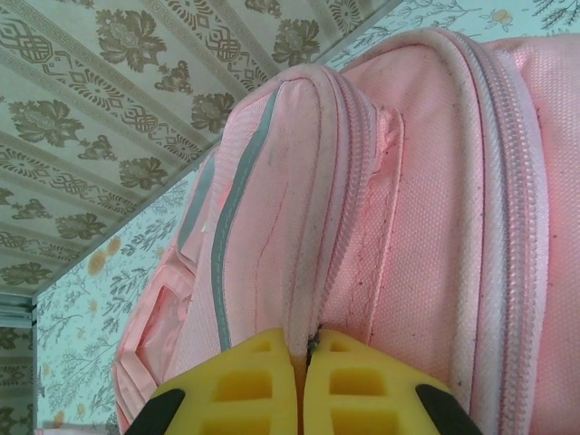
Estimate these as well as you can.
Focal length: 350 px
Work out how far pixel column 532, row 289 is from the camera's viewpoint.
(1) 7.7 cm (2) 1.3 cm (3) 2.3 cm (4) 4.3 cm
1
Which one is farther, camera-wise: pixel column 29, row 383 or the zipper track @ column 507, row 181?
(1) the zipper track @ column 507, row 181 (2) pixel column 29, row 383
2
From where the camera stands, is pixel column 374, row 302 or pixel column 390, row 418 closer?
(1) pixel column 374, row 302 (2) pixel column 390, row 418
2
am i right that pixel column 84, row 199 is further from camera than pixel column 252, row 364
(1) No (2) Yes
2
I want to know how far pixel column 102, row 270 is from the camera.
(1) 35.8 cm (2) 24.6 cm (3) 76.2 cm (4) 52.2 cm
4
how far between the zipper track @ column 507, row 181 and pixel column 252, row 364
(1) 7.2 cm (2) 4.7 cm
1
